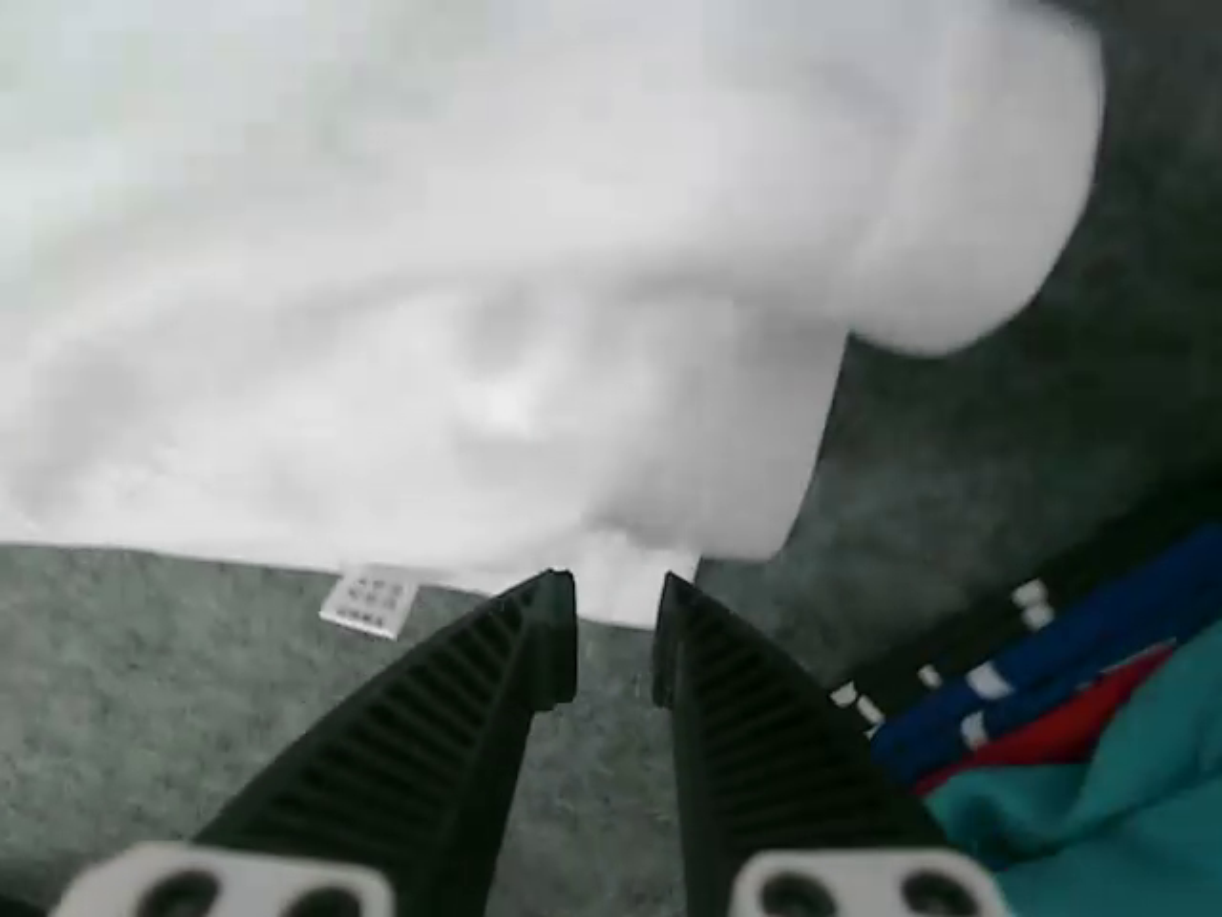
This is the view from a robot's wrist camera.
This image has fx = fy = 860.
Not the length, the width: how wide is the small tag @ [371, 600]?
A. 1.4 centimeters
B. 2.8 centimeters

A

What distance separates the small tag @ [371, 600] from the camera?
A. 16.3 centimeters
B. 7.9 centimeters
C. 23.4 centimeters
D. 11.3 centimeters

A

